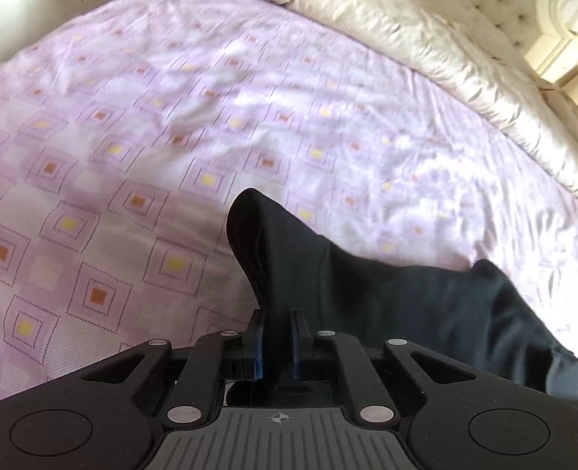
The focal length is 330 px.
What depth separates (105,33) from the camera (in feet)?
1.04

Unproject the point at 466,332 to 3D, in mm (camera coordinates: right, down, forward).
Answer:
(167, 90, 261)

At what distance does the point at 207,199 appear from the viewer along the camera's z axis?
242 mm

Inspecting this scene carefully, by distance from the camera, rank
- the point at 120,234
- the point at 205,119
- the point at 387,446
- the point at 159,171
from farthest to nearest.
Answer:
the point at 205,119 → the point at 159,171 → the point at 120,234 → the point at 387,446

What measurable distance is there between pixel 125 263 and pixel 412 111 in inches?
17.85

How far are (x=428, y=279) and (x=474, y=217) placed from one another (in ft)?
0.57

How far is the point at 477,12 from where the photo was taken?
41.14 inches

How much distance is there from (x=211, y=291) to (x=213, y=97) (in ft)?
0.68

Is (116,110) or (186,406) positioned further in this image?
(116,110)

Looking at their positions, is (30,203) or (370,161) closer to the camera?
(30,203)

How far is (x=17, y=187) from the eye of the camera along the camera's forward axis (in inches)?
7.11

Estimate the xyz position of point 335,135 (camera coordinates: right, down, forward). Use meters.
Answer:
(0.051, -0.110, 0.344)

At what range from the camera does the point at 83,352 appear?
0.16m

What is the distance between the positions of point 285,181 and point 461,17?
1311mm

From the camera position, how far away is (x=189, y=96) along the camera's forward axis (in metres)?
0.30

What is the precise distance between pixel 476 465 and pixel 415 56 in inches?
26.40

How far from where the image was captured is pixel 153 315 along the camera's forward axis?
7.29 inches

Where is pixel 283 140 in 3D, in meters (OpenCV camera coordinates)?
(-0.006, -0.092, 0.308)

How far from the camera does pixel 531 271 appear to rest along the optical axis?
1.278 feet

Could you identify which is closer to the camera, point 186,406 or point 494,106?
point 186,406

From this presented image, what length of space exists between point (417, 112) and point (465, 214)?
0.19 m

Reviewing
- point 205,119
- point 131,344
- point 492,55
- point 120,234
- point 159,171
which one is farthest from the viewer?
point 492,55

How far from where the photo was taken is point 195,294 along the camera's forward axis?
7.98 inches
